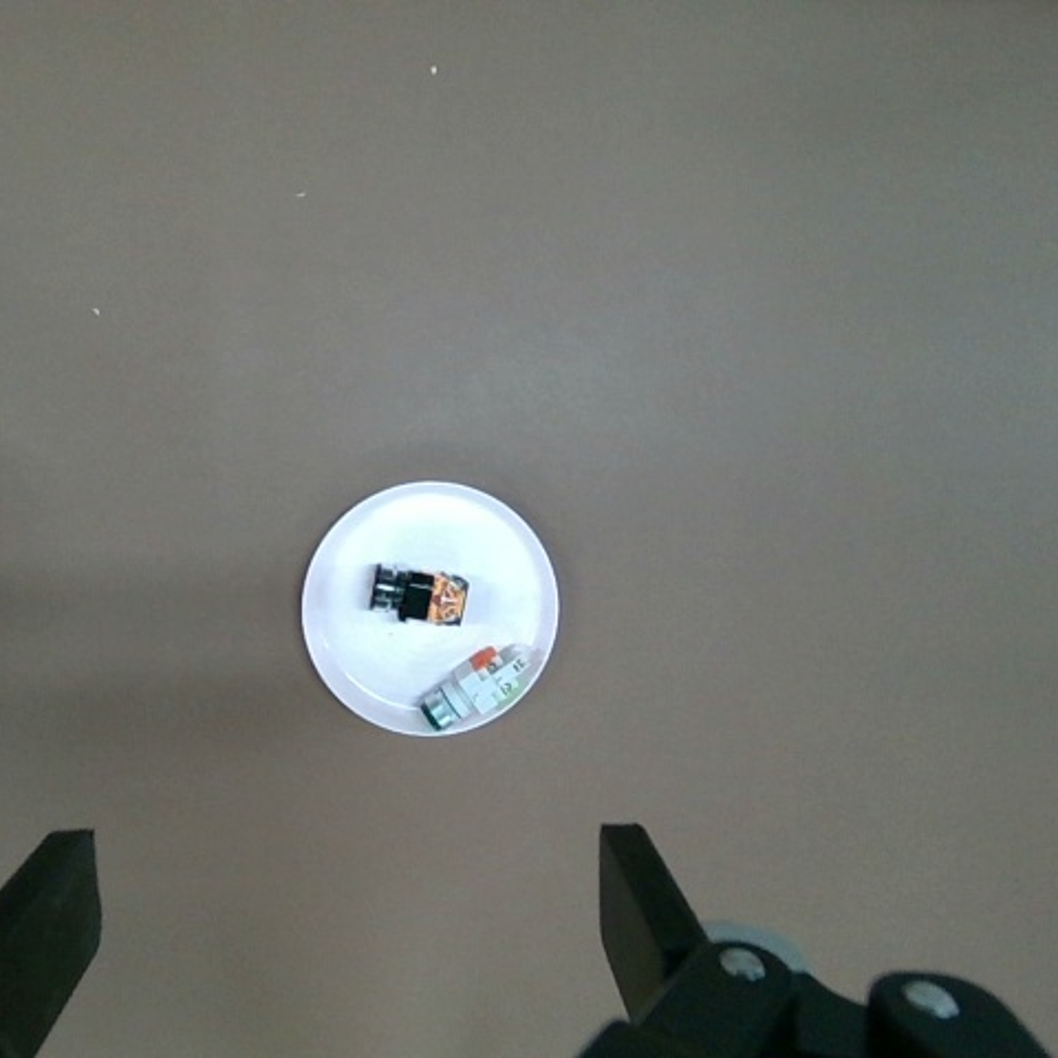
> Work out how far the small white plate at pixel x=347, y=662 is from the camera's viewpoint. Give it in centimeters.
Estimated at 62.9 cm.
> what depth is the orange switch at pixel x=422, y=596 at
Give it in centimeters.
Looks like 60.0 cm.
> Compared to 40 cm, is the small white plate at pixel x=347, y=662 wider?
no
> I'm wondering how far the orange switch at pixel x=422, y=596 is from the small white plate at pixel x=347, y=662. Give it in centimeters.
8.0 cm
